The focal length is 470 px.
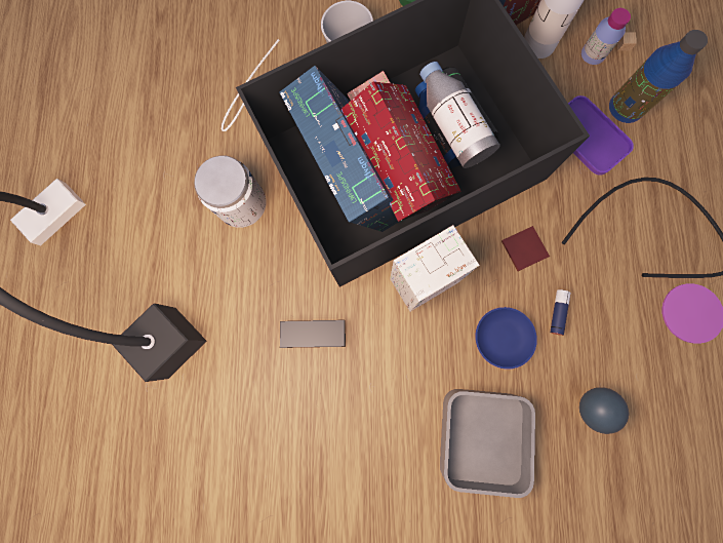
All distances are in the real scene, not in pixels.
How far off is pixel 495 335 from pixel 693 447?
0.339m

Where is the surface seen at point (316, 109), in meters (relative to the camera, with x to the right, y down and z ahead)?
(-0.064, -0.228, 0.660)

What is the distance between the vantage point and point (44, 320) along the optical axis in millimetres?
541

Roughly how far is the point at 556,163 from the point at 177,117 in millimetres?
653

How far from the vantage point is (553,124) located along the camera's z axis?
0.699 metres

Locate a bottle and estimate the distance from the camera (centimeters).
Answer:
(656,77), 70.0 centimeters

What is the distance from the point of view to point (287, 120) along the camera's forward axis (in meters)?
0.808

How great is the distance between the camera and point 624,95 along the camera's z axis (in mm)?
779

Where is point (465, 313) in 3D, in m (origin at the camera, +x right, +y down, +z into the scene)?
(0.169, 0.069, 0.777)

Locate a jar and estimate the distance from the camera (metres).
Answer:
(230,191), 0.699 metres

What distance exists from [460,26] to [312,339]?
1.916ft

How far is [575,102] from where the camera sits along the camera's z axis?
2.718ft

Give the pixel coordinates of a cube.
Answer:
(627,42)

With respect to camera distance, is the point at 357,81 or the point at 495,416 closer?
the point at 495,416

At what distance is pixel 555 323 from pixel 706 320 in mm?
245

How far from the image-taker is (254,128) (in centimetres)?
84.1

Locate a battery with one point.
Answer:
(560,312)

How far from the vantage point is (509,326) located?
0.767 meters

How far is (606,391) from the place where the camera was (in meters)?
0.702
